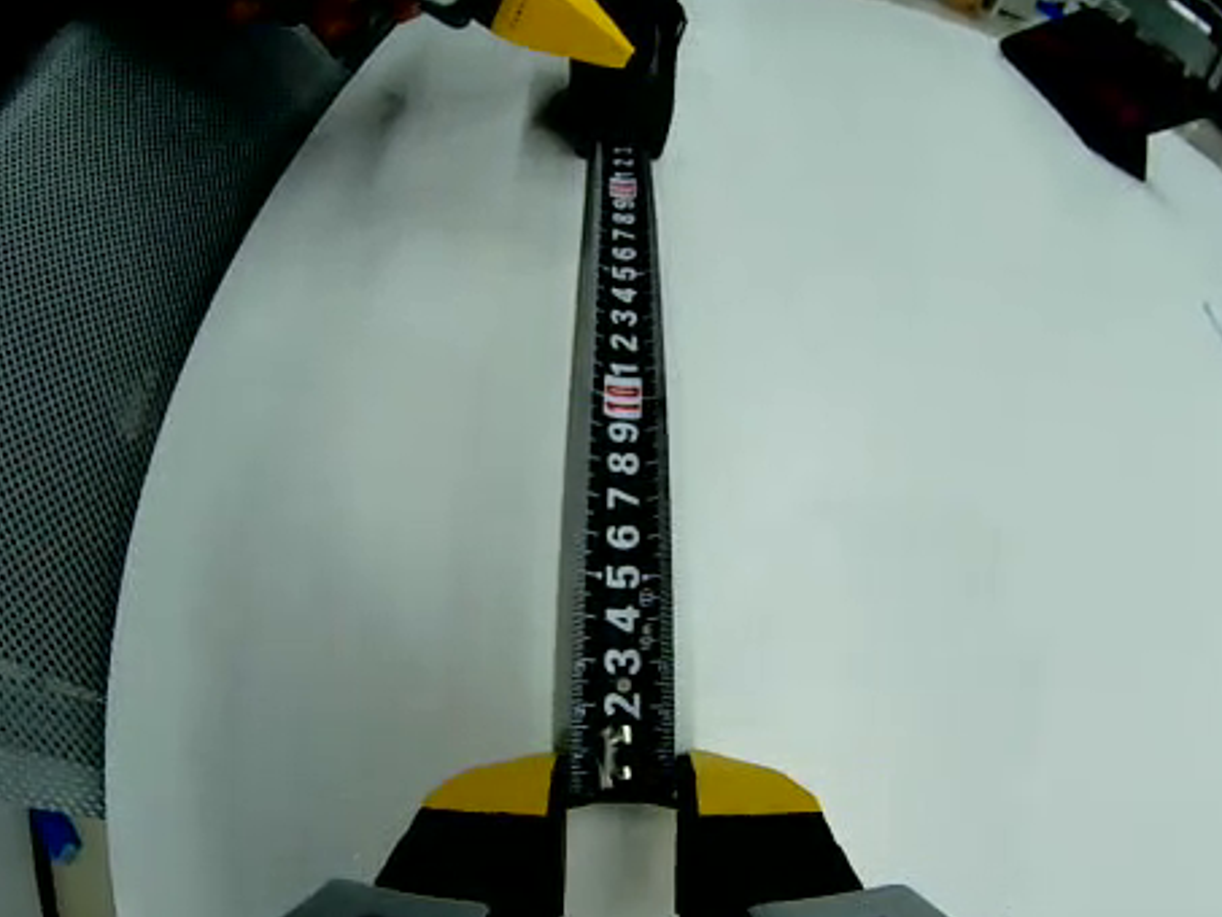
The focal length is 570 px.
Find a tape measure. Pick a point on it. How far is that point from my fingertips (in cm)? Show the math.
Where the fingertips would meet: at (640, 731), depth ≈ 12.5 cm
Tape measure: at (619, 745), depth ≈ 10.9 cm
Forward = object depth - fingertip depth = 10.9 - 12.5 = -1.6 cm
Right of the fingertips ≈ -0.5 cm
Down from the fingertips ≈ -0.5 cm
Total distance = √(forward² + right² + down²) = √((-1.6)² + (-0.5)² + (-0.5)²) = 1.7 cm
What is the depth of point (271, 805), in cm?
11.4
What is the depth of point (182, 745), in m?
0.117
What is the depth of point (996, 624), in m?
0.139
